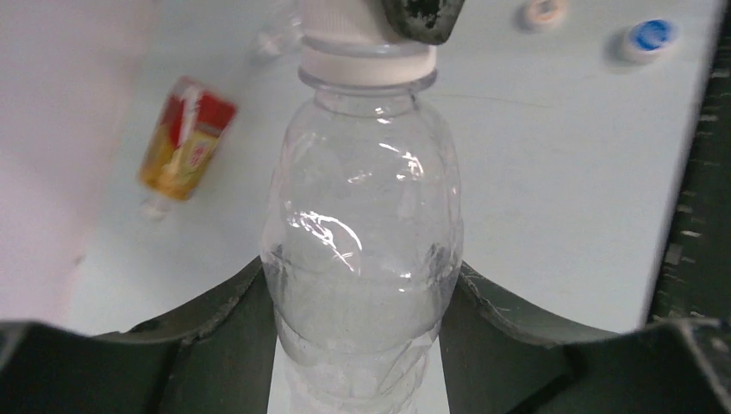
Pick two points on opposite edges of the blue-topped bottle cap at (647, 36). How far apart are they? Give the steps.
Real size ≈ 2.7 cm
Opposite edges: (641, 23), (657, 56)
Size in the image = √((657 - 641)² + (56 - 23)²) = 37 px
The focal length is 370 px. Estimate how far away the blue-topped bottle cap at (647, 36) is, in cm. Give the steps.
Distance = focal length · real size / size in the image = 370 · 2.7 / 37 = 27.0 cm
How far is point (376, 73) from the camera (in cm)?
7.5
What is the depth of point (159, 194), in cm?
44.1
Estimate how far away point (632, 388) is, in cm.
4.1
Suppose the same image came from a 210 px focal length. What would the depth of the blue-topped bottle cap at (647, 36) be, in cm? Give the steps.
Distance = focal length · real size / size in the image = 210 · 2.7 / 37 = 15.3 cm
